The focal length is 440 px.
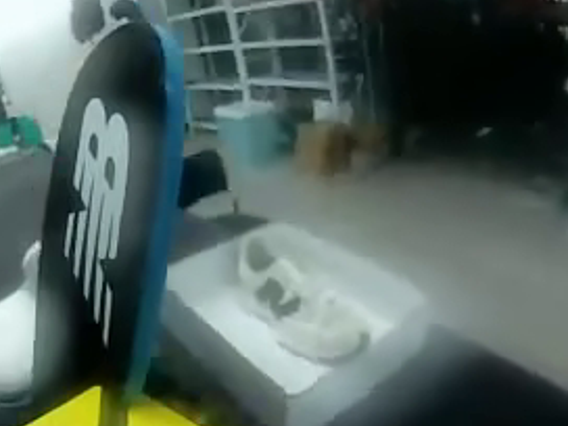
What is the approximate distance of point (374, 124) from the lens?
366.7 cm

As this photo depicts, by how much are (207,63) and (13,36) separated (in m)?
2.257

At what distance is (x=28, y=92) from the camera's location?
376.9cm

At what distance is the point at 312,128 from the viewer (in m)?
3.359

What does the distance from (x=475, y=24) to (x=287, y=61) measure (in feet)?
7.174

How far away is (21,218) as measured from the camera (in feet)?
4.272

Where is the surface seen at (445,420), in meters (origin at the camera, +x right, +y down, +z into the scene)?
(0.243, 0.264, 0.528)

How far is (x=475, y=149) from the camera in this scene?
12.746 ft

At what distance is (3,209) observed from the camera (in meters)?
1.393

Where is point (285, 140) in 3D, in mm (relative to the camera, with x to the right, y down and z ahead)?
(26, -651, 4045)

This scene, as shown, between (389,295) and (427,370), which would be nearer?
(427,370)

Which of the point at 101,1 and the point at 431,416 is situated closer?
the point at 431,416

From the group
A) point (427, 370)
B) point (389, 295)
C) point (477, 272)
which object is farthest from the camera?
point (477, 272)

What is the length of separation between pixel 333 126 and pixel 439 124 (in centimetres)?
187.0

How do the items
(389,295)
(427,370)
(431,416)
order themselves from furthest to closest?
(389,295), (427,370), (431,416)

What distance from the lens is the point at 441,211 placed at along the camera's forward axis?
2829 millimetres

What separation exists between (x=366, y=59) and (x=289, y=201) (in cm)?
136.6

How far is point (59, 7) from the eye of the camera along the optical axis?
383.4cm

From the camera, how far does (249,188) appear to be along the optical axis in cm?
341.3

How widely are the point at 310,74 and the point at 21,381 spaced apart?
150.50 inches

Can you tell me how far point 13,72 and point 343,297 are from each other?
166.42 inches

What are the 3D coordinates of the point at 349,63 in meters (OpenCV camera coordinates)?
(0.592, -1.164, 3.408)

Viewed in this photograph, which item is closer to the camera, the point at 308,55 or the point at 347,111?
the point at 347,111
